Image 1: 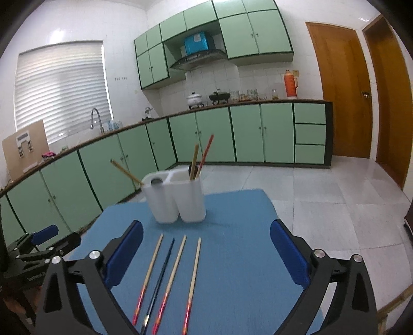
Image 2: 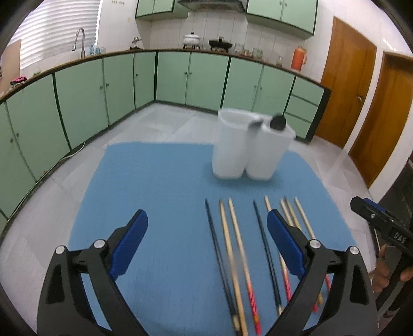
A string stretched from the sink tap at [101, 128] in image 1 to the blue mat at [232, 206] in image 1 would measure 1.99 m.
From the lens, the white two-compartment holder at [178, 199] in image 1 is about 0.37 m away.
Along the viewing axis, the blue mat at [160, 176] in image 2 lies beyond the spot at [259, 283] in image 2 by 0.14 m.
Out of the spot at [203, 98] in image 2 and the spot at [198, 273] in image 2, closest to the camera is the spot at [198, 273] in image 2.
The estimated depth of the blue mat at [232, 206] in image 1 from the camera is 0.43 m.
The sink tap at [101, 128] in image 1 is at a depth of 1.65 m.
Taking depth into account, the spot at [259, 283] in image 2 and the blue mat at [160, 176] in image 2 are 0.26 m apart.
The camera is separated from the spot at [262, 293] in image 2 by 0.16 m.
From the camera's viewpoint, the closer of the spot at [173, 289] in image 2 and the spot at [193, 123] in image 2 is the spot at [173, 289] in image 2.
